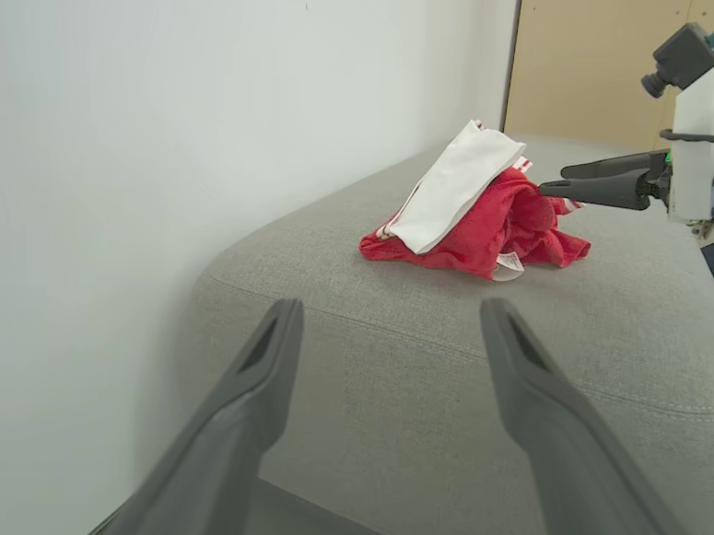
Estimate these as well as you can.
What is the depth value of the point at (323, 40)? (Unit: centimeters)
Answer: 62.7 cm
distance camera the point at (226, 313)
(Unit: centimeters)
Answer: 42.2 cm
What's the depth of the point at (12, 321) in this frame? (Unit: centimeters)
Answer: 39.1 cm
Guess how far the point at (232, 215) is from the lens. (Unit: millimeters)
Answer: 569 mm
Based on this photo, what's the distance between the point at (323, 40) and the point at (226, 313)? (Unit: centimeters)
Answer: 42.0 cm
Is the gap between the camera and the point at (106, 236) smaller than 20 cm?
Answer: no
